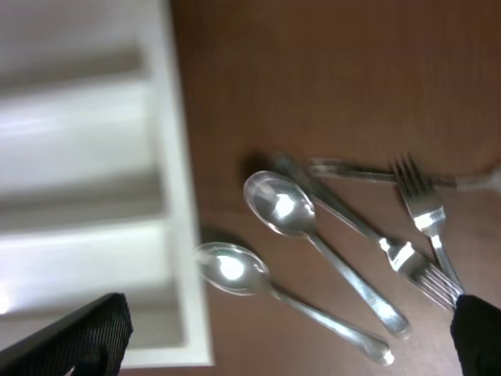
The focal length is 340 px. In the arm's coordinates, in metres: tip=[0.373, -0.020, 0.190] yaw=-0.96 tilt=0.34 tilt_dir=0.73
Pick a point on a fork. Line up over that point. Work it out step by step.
Fork: pixel (421, 198)
Spot straight below the gripper: (298, 208)
Offset right in the picture ~ 0.103 m
Offset up in the picture ~ 0.008 m
Picture right, in the arm's axes = (cos(yaw), sin(yaw)) = (cos(-0.96), sin(-0.96)) = (0.574, -0.819)
Picture up, in the arm's axes = (-sin(yaw), cos(yaw)) = (0.819, 0.574)
Move = offset right * picture right + offset up * picture up = 0.103 * (0.574, -0.819) + 0.008 * (0.819, 0.574) = (0.066, -0.080) m
Goal = tip + move = (0.373, -0.020) + (0.066, -0.080) = (0.439, -0.100) m
Distance to move = sqrt(0.066**2 + (-0.080)**2) = 0.104 m
Lined up before the move (within 0.02 m)? 0.104 >= 0.02, so no
